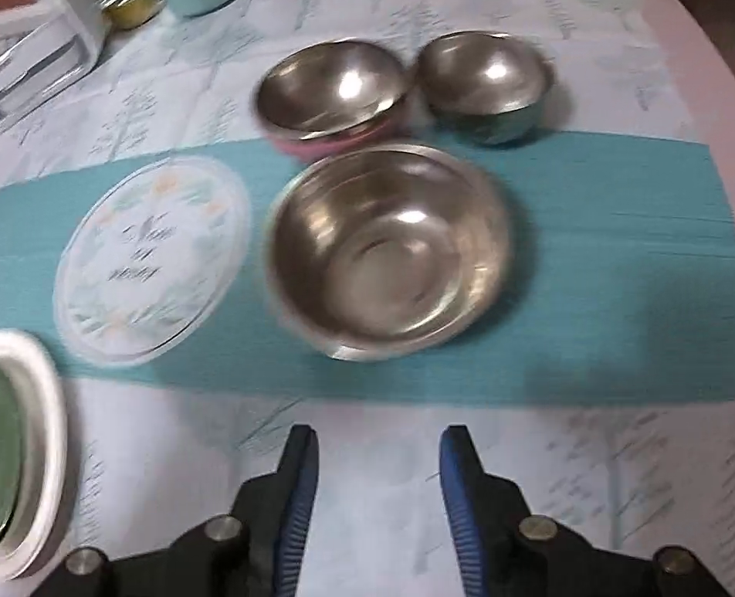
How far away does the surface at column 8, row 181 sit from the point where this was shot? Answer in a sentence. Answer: The surface at column 8, row 181 lies at roughly 18.6 in from the camera.
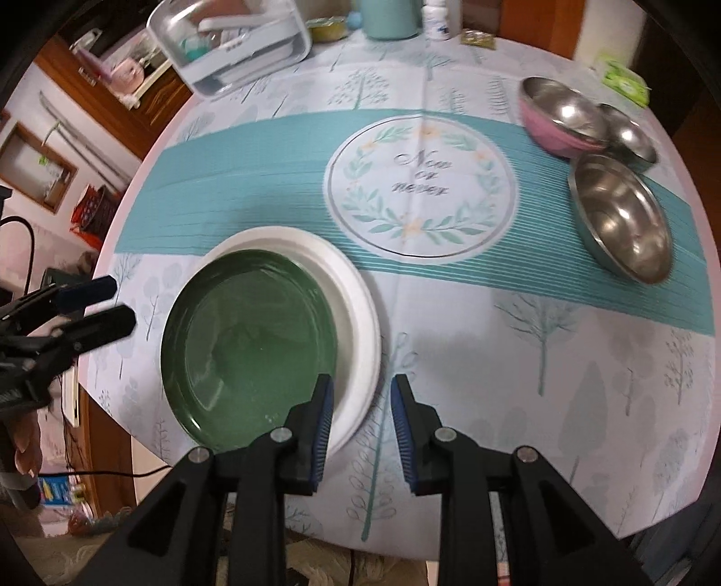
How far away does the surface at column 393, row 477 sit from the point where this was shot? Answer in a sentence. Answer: The surface at column 393, row 477 lies at roughly 7.6 in from the camera.
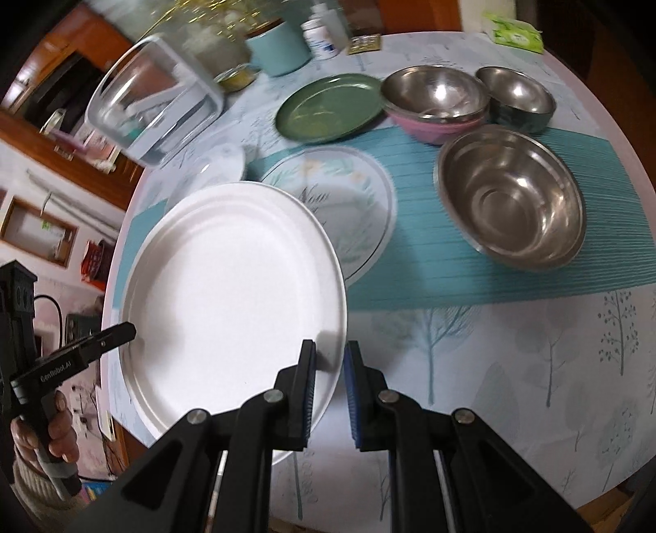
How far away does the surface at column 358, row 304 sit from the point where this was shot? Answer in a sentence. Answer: The surface at column 358, row 304 lies at roughly 9.0 in from the camera.
